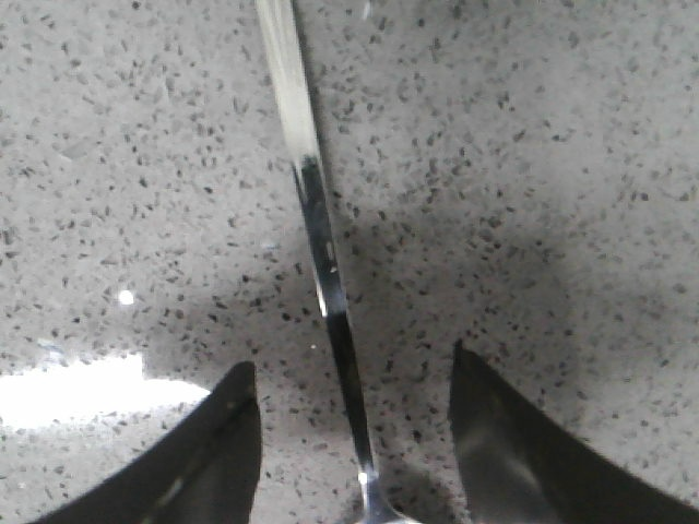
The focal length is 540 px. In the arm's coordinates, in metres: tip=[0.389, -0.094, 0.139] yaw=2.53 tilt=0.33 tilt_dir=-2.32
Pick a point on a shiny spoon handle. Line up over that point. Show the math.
Shiny spoon handle: at (311, 197)
Where the gripper would land: (353, 364)
Error right in the image ≈ -0.011 m
Error up in the image ≈ 0.045 m
Image right, in the arm's axes = (cos(yaw), sin(yaw)) = (cos(2.53), sin(2.53)) = (-0.819, 0.574)
Image up, in the arm's axes = (-sin(yaw), cos(yaw)) = (-0.574, -0.819)
Move = error right * image right + error up * image up = -0.011 * (-0.819, 0.574) + 0.045 * (-0.574, -0.819) = (-0.017, -0.043) m
Goal = tip + move = (0.389, -0.094) + (-0.017, -0.043) = (0.372, -0.137) m
Length of the move = sqrt((-0.017)^2 + (-0.043)^2) = 0.046 m
Already lined up (within 0.02 m)? 0.046 >= 0.02, so no
